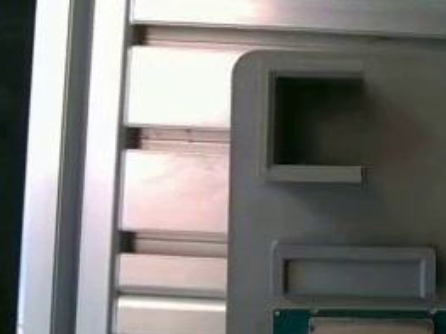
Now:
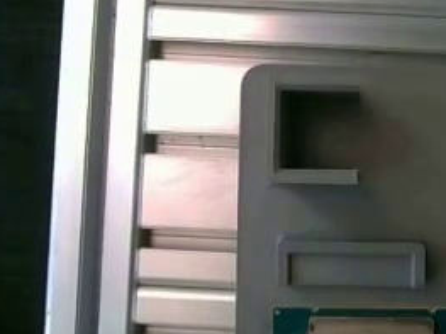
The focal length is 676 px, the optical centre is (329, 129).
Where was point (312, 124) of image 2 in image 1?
[311, 117]
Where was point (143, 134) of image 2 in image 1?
[124, 128]
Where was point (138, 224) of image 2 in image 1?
[118, 227]
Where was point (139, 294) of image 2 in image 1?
[120, 303]
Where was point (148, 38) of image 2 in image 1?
[130, 22]
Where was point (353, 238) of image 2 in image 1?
[356, 242]
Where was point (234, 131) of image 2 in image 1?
[225, 124]
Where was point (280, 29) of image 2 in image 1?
[275, 12]
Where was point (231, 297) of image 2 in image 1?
[221, 307]
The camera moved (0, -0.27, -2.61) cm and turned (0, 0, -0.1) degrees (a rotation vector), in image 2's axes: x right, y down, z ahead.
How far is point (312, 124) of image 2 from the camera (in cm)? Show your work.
Match in image 1: (311, 117)
Lens distortion: small
With the camera's turn undone = (311, 117) rotated by (0, 0, 0.1) degrees = (311, 117)
Disparity in y = 117 - 124 = -7 px, too small to triangulate
Depth by eye ≈ 27.7 cm
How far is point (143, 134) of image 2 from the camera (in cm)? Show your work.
Match in image 1: (124, 128)
Lens distortion: small
With the camera's turn undone = (124, 128) rotated by (0, 0, 0.1) degrees = (124, 128)
Disparity in x = 124 - 143 = -19 px
Pixels from centre = 124 - 329 = -205 px
Depth = (focal length * move right - pixels from centre * move ahead) / disparity = (676 * 0 - (-205) * (-2.61)) / (-19) = (0 - 535.05) / (-19) = -535.05 / (-19) = 28.2 cm
